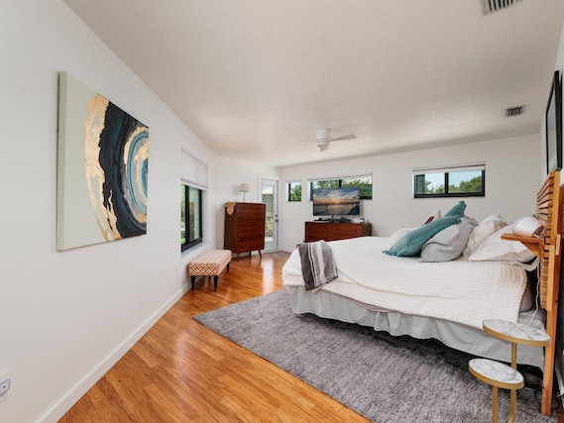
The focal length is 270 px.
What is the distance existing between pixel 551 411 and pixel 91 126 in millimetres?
3129

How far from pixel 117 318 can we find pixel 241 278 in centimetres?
240

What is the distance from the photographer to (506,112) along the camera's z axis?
3143 millimetres

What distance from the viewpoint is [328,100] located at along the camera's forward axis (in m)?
2.84

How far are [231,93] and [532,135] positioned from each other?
4480 millimetres

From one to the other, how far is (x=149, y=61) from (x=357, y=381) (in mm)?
2789

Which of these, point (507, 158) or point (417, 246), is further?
point (507, 158)

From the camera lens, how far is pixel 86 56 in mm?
1737

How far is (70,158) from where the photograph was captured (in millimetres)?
1541

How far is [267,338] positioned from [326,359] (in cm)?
58

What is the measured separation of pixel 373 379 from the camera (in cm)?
179

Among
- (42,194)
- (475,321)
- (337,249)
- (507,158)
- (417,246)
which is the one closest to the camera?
(42,194)

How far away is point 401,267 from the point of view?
6.99ft

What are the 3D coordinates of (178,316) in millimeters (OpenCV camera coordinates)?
(-1093, 1118, 2904)

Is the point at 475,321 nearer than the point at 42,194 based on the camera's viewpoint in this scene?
No

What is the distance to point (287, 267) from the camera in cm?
279

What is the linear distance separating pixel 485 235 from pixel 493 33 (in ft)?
4.64

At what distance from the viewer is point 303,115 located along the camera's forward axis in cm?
328

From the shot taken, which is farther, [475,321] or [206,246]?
[206,246]

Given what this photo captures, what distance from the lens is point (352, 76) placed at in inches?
92.4

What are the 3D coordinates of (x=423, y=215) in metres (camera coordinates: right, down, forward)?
(2.70, 0.08, 5.13)

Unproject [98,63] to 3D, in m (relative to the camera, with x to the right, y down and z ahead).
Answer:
(-1.24, -1.00, 1.86)

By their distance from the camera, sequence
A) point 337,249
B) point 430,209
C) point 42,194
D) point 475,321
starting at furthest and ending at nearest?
1. point 430,209
2. point 337,249
3. point 475,321
4. point 42,194
